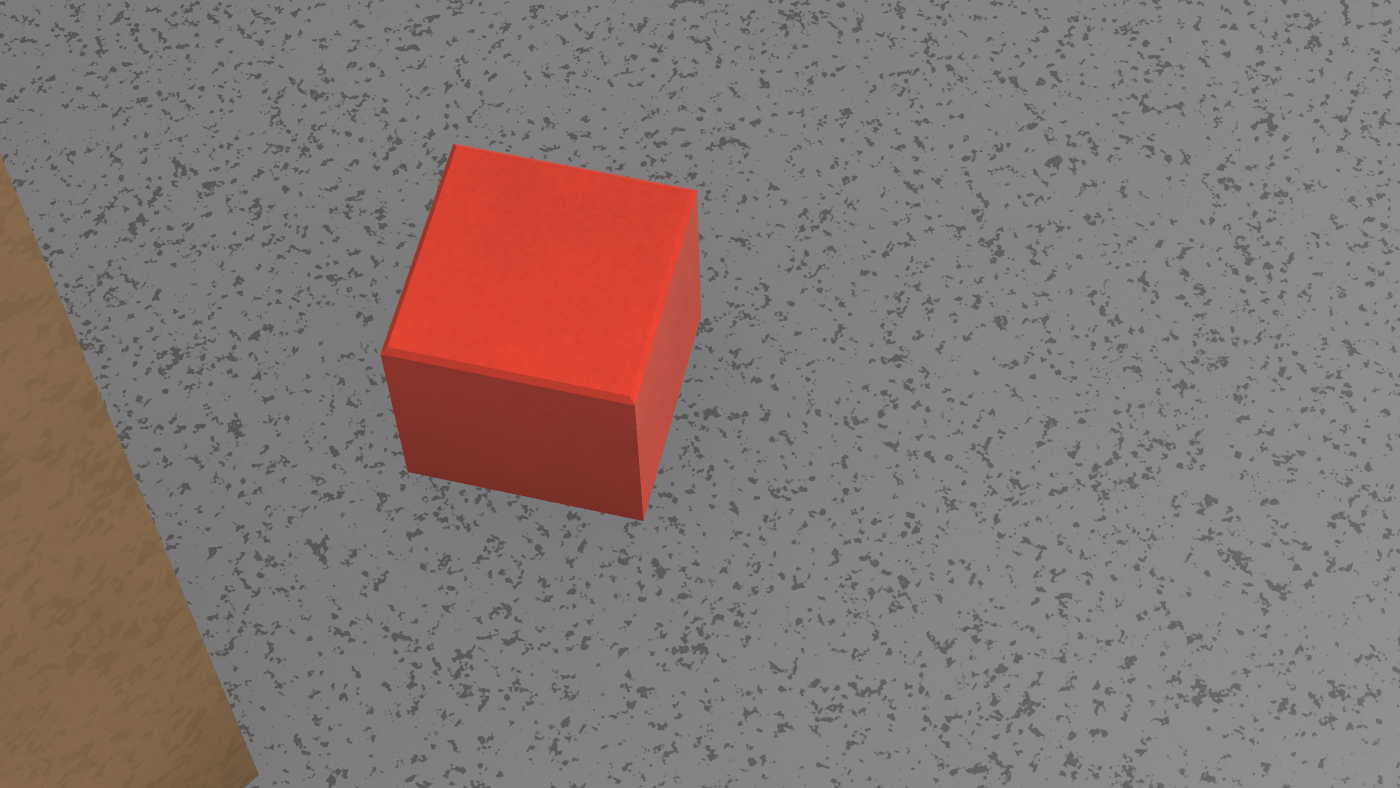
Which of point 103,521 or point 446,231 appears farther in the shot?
point 446,231

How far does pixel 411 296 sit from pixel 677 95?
0.235 feet

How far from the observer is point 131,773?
32.1 cm

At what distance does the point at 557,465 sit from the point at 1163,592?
81 mm

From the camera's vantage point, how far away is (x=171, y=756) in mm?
326

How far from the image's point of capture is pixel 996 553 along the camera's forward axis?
0.36 m

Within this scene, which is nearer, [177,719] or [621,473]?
[177,719]

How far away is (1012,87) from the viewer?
400mm

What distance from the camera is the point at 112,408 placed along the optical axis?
0.38 metres

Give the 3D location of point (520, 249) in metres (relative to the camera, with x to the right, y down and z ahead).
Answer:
(-0.023, -0.018, 0.348)

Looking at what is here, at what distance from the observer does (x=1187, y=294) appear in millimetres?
382

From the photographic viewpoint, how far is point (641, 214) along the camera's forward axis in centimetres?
35.1

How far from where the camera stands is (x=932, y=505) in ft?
1.20

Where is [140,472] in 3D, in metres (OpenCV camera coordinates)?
(-0.076, 0.011, 0.371)

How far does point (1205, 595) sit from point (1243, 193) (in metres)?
0.06

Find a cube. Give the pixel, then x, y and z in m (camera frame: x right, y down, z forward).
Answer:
(545, 330), at (-0.019, -0.008, 0.342)

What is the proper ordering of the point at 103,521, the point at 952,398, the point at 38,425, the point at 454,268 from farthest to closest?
the point at 952,398 → the point at 454,268 → the point at 103,521 → the point at 38,425

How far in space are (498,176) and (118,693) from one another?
88mm
